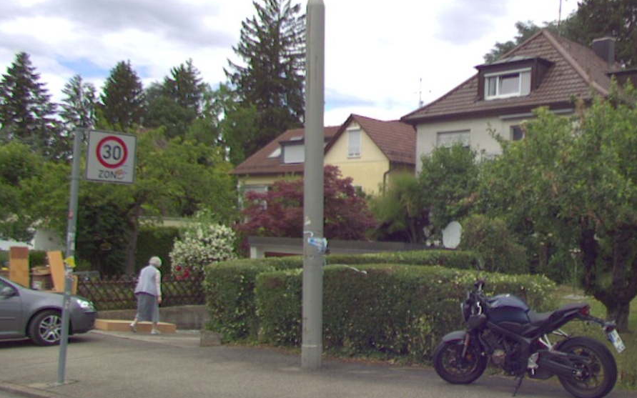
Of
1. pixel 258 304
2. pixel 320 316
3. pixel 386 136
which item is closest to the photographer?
pixel 320 316

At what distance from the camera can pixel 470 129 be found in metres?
31.4

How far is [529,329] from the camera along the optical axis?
6.80 metres

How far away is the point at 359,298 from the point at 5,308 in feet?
21.6

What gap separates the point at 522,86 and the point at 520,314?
82.2 ft

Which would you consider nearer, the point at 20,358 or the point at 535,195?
the point at 535,195

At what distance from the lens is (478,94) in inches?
1251

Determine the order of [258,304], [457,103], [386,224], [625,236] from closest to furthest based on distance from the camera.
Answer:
1. [625,236]
2. [258,304]
3. [386,224]
4. [457,103]

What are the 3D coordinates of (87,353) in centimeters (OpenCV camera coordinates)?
(-337, 224, 1114)

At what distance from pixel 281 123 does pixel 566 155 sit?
66.6m

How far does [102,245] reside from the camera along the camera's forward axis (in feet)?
85.3

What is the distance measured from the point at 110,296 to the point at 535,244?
11.0m

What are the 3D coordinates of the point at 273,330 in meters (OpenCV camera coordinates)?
(-0.67, 2.00, 11.29)

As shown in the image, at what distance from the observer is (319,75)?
30.0 feet

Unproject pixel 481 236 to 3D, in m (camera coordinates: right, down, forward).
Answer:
(3.95, 0.86, 16.83)

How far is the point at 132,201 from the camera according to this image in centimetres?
2238

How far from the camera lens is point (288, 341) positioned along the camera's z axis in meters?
11.0

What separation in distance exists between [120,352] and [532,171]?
21.6 feet

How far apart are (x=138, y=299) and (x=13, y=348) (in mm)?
4191

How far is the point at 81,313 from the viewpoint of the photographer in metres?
13.4

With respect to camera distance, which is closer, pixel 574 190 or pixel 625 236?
pixel 574 190

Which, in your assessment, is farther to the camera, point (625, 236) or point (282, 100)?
point (282, 100)

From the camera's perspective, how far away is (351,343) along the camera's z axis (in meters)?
10.1
